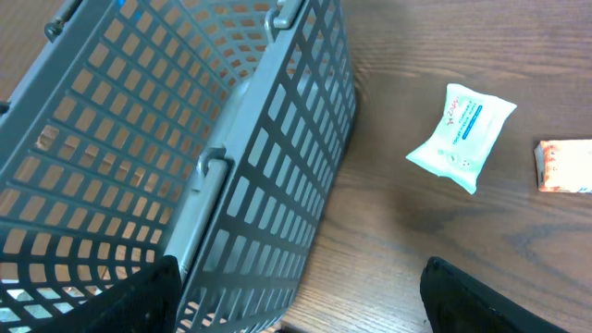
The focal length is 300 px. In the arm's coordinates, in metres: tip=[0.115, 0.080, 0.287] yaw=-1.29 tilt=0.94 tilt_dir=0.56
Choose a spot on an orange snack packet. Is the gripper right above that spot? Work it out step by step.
Orange snack packet: pixel (561, 155)
Going straight down, the gripper lands at: (388, 297)
Error right in the picture ≈ 0.200 m
Error up in the picture ≈ 0.136 m
Picture right, in the arm's axes = (cos(yaw), sin(yaw)) = (cos(-1.29), sin(-1.29)) = (0.277, -0.961)
Picture up, in the arm's axes = (-sin(yaw), cos(yaw)) = (0.961, 0.277)
Move = error right × picture right + error up × picture up = 0.200 × (0.277, -0.961) + 0.136 × (0.961, 0.277) = (0.186, -0.155) m
Goal = tip + move = (0.115, 0.080) + (0.186, -0.155) = (0.301, -0.075) m
Length of the move = √(0.186² + (-0.155)²) = 0.242 m
Lined up (within 0.02 m)? 0.242 ≥ 0.02, so no
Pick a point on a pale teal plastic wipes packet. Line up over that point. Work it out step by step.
Pale teal plastic wipes packet: pixel (453, 154)
Going straight down, the gripper lands at: (388, 297)
Error right in the picture ≈ 0.099 m
Error up in the picture ≈ 0.160 m
Picture right, in the arm's axes = (cos(yaw), sin(yaw)) = (cos(-1.29), sin(-1.29)) = (0.277, -0.961)
Picture up, in the arm's axes = (-sin(yaw), cos(yaw)) = (0.961, 0.277)
Move = error right × picture right + error up × picture up = 0.099 × (0.277, -0.961) + 0.160 × (0.961, 0.277) = (0.181, -0.051) m
Goal = tip + move = (0.115, 0.080) + (0.181, -0.051) = (0.296, 0.029) m
Length of the move = √(0.181² + (-0.051)²) = 0.188 m
Already lined up (within 0.02 m)? 0.188 ≥ 0.02, so no
